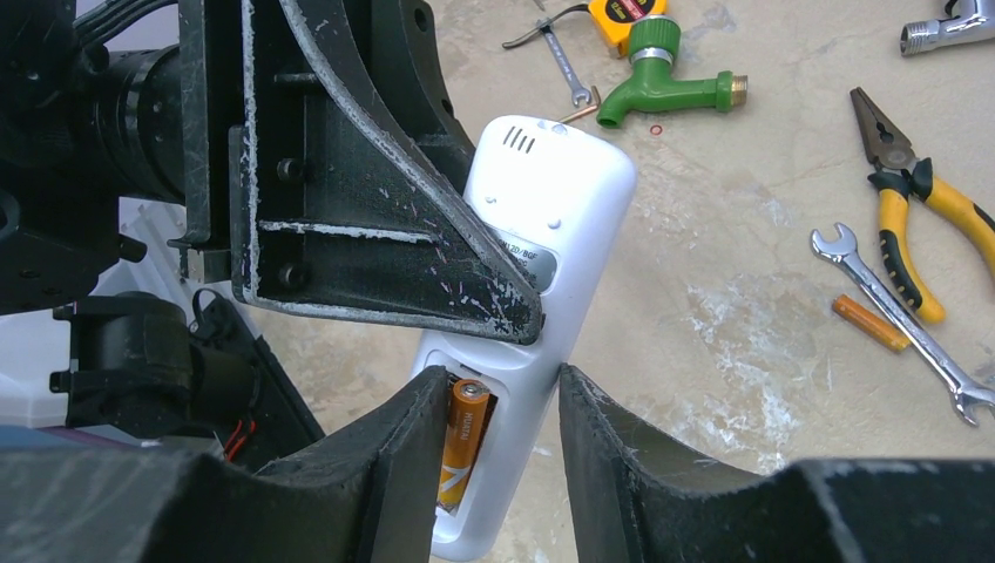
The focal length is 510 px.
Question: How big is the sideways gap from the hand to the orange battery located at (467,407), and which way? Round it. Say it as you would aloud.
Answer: left: one centimetre

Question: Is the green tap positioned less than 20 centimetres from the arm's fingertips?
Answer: no

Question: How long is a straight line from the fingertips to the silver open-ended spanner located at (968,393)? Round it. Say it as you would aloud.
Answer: twenty-eight centimetres

